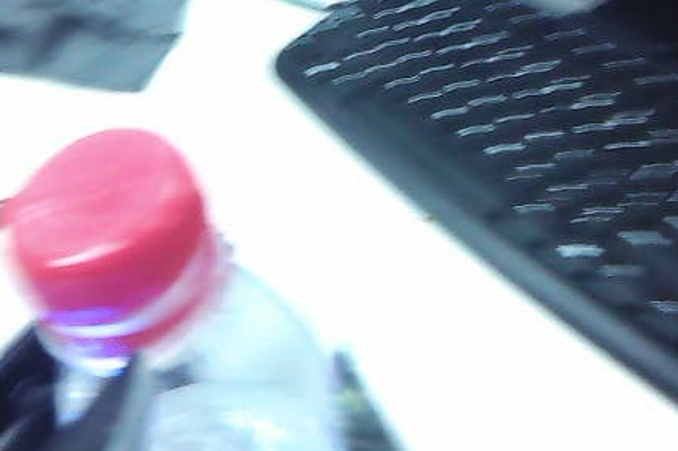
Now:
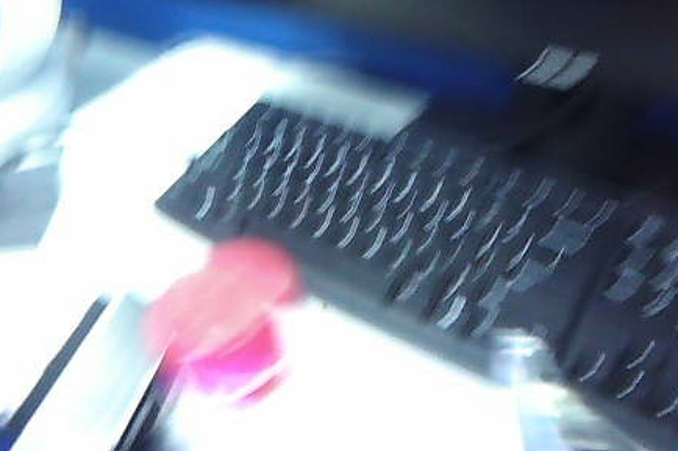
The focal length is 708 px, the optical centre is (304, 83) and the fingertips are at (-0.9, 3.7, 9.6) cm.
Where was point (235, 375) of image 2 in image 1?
[91, 307]
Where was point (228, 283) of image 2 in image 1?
[126, 163]
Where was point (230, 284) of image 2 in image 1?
[127, 165]
